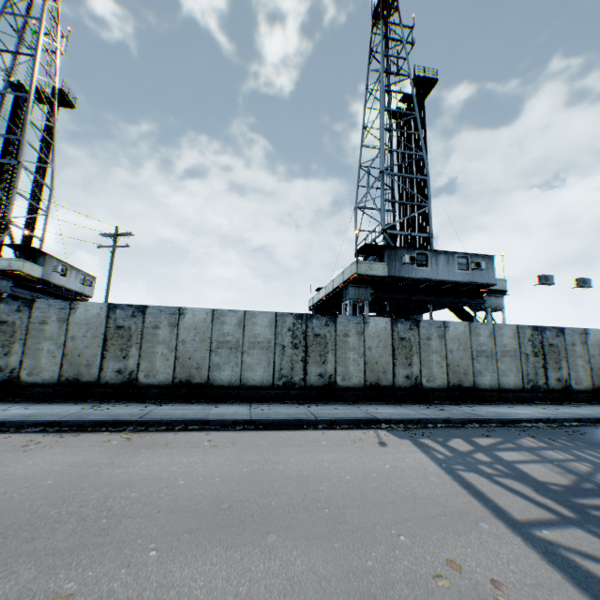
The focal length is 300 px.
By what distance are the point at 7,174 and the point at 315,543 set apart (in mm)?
37812

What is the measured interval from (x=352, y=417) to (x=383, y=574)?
620 cm

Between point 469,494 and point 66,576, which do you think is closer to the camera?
point 66,576

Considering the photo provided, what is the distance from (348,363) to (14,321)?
39.6 ft

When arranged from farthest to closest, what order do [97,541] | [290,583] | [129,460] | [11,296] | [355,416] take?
1. [11,296]
2. [355,416]
3. [129,460]
4. [97,541]
5. [290,583]

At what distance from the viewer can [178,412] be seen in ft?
28.9

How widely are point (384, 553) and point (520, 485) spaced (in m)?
3.31

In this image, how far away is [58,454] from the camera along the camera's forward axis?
18.7 feet

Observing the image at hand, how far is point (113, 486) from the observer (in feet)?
14.6

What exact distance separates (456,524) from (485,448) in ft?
13.2

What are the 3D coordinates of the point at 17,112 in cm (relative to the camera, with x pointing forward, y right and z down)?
(2725, -2567, -1707)

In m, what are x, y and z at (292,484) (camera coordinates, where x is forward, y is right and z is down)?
(4.69, -0.11, 2.88)

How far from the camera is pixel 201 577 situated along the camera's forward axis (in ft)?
8.82

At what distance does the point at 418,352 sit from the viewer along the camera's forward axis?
41.6 ft

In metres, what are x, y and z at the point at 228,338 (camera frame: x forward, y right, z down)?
(11.46, -2.74, 1.49)

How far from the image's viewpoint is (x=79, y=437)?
680cm

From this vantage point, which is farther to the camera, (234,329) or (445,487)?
(234,329)

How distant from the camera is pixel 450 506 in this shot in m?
4.12

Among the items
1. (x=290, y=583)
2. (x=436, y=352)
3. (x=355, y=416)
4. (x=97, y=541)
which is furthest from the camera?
(x=436, y=352)

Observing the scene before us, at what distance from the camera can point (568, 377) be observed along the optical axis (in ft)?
45.0

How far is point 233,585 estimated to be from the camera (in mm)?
2613

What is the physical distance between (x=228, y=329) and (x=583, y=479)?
10.1m

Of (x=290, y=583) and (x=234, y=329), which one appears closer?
(x=290, y=583)
